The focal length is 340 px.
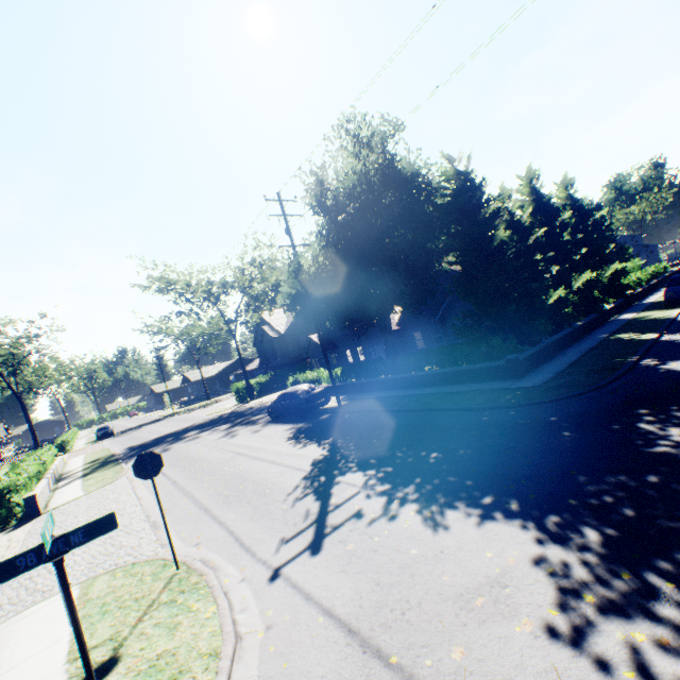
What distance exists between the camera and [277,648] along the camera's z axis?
416 centimetres

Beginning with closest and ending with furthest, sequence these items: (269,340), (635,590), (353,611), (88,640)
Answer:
(635,590) < (353,611) < (88,640) < (269,340)

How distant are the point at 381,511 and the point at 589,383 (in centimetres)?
803

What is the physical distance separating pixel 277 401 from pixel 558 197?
2598 centimetres

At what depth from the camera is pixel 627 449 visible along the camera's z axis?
628 centimetres

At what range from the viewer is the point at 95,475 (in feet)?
63.4

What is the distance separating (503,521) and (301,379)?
22.6 meters

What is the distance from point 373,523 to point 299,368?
124ft

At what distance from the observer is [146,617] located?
5.36 m

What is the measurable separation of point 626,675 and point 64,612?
8.41 meters

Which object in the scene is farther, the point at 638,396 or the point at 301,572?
the point at 638,396

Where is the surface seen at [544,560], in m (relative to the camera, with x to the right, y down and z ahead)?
(2.60, 2.80, 4.32)

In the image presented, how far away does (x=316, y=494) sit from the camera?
8328 millimetres

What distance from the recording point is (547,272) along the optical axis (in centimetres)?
1800

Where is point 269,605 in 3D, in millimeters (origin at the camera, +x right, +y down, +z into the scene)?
(-1030, 3865, 4957)

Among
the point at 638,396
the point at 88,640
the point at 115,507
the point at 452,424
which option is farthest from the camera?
the point at 115,507

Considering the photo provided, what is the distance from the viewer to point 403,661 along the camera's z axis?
355 centimetres

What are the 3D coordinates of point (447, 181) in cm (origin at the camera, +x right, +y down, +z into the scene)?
(538, -792, 1695)

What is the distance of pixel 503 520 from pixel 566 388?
6.96 meters

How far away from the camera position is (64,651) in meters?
5.12

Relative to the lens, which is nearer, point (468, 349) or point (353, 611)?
point (353, 611)

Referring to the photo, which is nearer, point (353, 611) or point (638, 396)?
point (353, 611)

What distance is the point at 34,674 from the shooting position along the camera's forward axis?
4.83 metres
